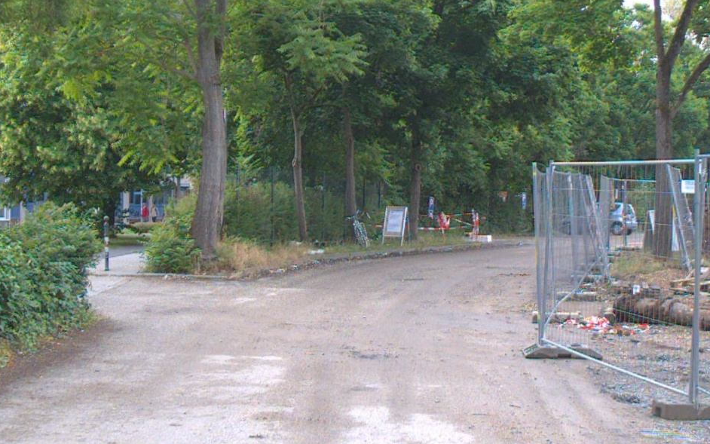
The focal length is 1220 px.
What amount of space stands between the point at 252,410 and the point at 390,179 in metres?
37.4

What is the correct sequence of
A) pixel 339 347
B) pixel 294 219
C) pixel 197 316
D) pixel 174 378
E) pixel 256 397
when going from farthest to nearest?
pixel 294 219, pixel 197 316, pixel 339 347, pixel 174 378, pixel 256 397

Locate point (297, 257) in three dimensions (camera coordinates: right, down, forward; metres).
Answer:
(-1.31, 0.77, 27.65)

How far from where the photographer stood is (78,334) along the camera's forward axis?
13.6 meters

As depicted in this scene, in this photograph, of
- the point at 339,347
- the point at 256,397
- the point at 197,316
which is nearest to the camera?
the point at 256,397

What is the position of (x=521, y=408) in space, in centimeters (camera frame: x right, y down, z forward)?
(130, 138, 951)

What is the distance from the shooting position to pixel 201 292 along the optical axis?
1986cm

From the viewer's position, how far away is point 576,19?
78.9ft

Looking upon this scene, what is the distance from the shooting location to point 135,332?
14160mm

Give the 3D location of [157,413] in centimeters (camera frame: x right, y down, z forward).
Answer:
(-144, 132, 885)

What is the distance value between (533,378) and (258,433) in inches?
143

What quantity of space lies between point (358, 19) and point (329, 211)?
30.3ft

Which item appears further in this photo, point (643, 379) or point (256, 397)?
point (643, 379)

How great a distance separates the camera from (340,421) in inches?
347

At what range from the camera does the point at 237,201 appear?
88.8 ft

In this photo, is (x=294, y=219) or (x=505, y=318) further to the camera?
(x=294, y=219)

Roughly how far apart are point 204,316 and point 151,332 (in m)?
2.02

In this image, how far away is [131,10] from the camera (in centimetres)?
2284

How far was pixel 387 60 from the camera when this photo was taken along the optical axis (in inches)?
1125

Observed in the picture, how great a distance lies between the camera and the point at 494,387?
10596mm

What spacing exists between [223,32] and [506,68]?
14534 mm

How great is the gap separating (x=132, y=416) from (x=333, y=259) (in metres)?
19.9

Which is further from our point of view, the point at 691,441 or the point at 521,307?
the point at 521,307
